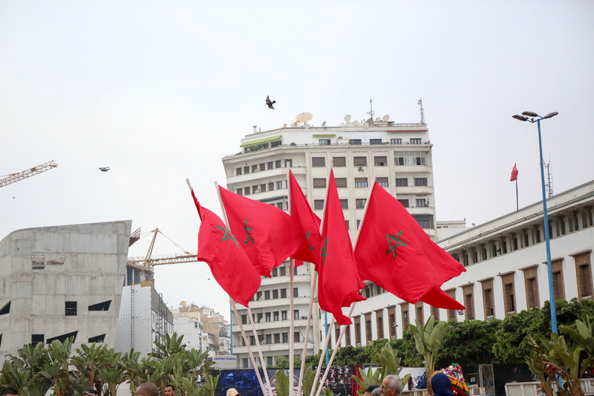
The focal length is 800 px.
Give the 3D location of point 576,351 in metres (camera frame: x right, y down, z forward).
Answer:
(7.42, 4.06, 21.19)

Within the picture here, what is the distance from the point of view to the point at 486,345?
134 feet

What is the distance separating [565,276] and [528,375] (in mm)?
6033

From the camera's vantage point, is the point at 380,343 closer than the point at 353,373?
No

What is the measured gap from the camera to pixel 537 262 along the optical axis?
4000cm

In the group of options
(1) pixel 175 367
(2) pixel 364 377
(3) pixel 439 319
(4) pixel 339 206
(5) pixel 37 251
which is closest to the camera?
(4) pixel 339 206

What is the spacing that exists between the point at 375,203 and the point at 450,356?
94.5 feet

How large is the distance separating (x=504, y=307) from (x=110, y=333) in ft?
127

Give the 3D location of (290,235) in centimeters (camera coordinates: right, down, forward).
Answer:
(-12, 73, 1576)

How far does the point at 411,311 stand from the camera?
5600cm

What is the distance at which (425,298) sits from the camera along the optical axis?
14.9 meters

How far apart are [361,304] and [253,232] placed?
178 ft

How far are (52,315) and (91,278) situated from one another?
447 cm

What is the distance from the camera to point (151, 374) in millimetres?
42094

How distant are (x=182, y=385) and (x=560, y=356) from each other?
17.2 meters

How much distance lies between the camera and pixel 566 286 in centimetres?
3759

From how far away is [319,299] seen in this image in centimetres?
1423

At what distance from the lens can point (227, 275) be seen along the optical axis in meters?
15.0

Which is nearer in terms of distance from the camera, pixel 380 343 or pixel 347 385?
pixel 347 385

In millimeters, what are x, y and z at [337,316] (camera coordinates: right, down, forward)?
(709, 2081, 13984)

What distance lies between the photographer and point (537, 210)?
40375mm

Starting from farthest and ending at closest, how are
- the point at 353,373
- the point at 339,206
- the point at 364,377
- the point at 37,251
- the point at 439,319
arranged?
the point at 37,251 > the point at 439,319 > the point at 353,373 > the point at 364,377 > the point at 339,206

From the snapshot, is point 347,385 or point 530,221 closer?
point 347,385
